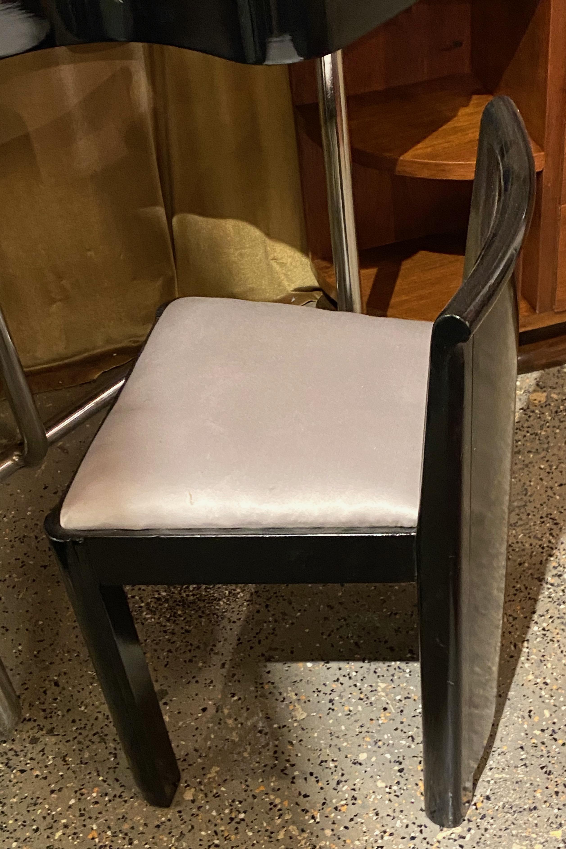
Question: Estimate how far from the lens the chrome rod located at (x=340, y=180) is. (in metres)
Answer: About 2.075 metres.

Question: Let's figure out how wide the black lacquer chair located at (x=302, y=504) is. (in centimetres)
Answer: About 49.3 centimetres.

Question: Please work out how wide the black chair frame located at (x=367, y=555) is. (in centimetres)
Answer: About 48.2 centimetres.

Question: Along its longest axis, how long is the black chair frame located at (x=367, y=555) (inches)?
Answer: About 31.1 inches.

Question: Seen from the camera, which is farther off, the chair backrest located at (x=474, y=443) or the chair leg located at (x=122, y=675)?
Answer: The chair leg.

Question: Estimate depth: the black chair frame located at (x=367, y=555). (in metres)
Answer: About 1.373 metres.

